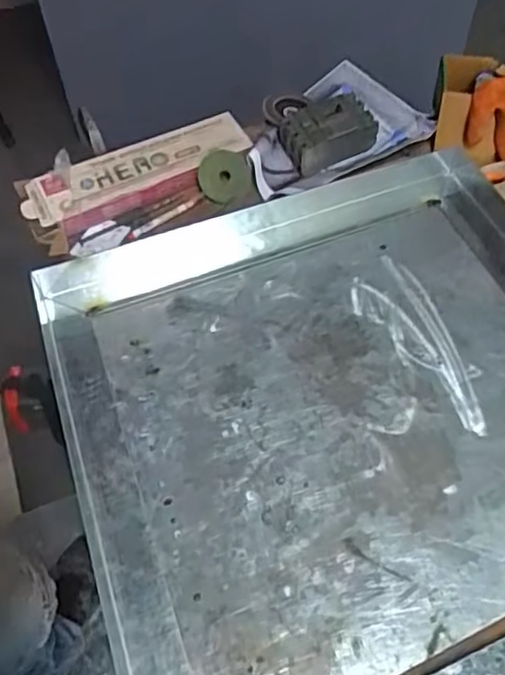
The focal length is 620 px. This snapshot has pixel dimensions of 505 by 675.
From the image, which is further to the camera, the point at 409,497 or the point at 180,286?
the point at 180,286

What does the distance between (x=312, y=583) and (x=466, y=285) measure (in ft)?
1.38

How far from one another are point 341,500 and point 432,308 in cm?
27.9

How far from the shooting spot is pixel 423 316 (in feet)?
2.57

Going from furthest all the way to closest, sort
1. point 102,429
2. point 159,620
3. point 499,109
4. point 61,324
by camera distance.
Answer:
point 499,109, point 61,324, point 102,429, point 159,620

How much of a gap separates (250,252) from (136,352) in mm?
221

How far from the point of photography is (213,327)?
786 millimetres

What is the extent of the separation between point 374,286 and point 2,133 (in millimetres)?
1657

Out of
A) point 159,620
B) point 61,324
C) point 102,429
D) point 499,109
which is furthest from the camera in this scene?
point 499,109

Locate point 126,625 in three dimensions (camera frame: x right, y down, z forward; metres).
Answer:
(-0.117, 0.268, 0.606)

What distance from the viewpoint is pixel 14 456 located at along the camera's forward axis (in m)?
1.44

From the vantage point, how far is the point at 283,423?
71.3 cm

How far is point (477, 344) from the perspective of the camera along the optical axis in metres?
0.76

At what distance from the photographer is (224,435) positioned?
71.0 centimetres

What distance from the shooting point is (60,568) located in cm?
125.7

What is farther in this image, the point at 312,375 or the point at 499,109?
the point at 499,109

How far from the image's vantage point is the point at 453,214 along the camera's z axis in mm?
871

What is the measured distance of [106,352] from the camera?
2.507ft

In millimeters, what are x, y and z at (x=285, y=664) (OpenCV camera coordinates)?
(31, 297, 587)

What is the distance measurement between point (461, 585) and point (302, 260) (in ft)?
1.43

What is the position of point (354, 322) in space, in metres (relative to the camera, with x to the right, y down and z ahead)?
(0.131, -0.020, 0.789)

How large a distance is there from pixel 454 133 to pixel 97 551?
0.77m
